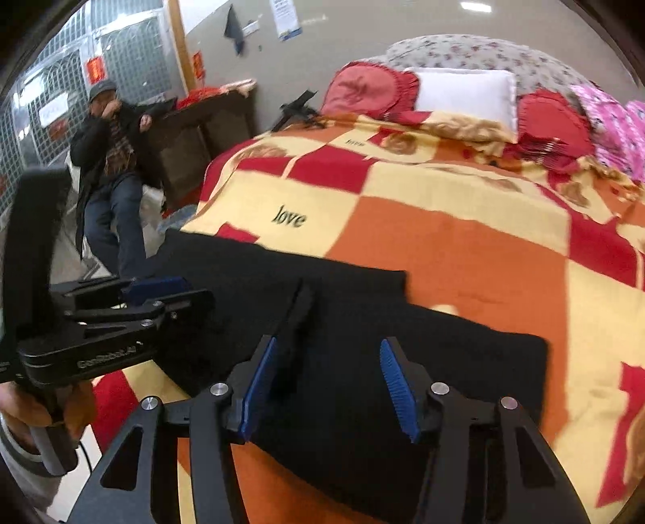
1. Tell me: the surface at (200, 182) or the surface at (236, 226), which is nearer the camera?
The surface at (236, 226).
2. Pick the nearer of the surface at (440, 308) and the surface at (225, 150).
The surface at (440, 308).
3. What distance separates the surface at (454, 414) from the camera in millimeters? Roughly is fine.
61 mm.
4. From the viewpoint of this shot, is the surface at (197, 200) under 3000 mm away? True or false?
True.
